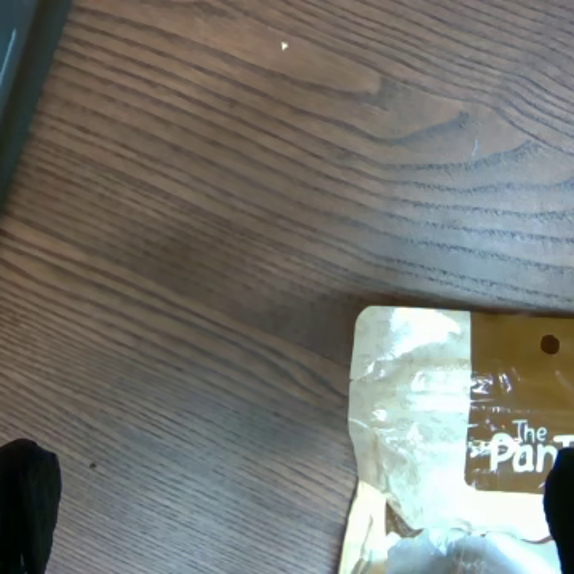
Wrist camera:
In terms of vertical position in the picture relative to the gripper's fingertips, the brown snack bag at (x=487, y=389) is further up.
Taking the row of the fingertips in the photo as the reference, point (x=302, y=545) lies below it.
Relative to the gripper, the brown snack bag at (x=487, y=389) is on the right.
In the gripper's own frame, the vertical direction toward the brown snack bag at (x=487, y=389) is down.
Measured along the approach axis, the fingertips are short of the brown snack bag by 8.2 centimetres.
